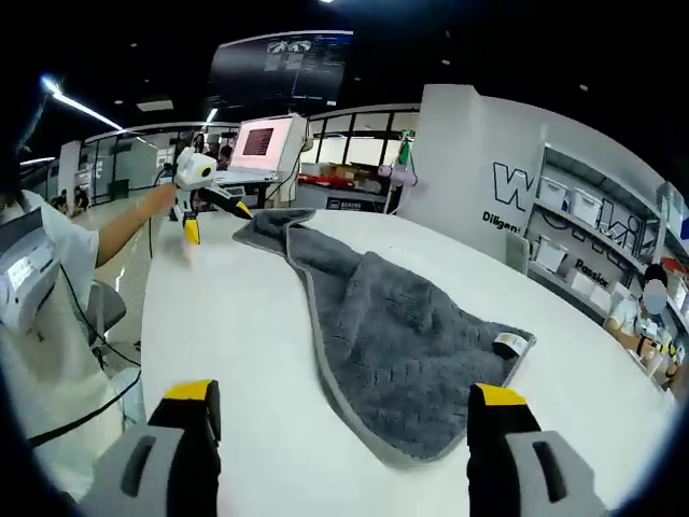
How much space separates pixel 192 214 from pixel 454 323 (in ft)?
1.536

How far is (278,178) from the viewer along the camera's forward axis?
2.369 feet

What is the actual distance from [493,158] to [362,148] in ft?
8.676

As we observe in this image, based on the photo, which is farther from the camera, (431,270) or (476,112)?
(476,112)

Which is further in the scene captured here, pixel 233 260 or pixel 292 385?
pixel 233 260

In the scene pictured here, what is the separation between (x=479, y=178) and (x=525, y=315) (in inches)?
93.24

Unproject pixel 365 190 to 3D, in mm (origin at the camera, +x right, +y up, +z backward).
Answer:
(242, 1055, -2591)

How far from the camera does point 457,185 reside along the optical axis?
2.316 metres

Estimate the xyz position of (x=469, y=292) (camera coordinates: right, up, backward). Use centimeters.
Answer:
(29.7, -3.6, -48.4)

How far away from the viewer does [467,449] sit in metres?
0.144

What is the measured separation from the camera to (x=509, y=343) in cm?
25.7

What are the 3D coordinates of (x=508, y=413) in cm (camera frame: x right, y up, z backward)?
(6.8, -5.6, -6.3)

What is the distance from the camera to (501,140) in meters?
1.786

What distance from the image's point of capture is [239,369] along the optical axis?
0.632ft

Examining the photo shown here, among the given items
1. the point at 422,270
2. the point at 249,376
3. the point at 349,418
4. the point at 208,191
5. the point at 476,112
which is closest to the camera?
the point at 349,418

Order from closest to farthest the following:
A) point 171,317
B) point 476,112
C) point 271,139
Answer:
point 171,317, point 271,139, point 476,112

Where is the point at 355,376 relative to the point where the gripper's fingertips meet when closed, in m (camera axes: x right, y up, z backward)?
(-0.001, -0.039, -0.075)

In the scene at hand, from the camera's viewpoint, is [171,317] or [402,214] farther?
[402,214]

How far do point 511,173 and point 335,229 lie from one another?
95.17 inches

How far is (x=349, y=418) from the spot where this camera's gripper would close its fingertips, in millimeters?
74

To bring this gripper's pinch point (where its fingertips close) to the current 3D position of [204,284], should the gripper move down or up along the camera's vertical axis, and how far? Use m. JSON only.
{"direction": "up", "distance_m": 0.044}

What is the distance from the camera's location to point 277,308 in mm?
297

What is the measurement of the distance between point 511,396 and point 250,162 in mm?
959

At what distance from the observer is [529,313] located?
0.445m

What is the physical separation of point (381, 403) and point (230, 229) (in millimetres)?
557

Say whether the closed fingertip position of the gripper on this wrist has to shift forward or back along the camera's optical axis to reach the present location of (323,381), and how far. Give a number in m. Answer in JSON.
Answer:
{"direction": "forward", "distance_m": 0.078}

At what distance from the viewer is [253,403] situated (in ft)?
0.539
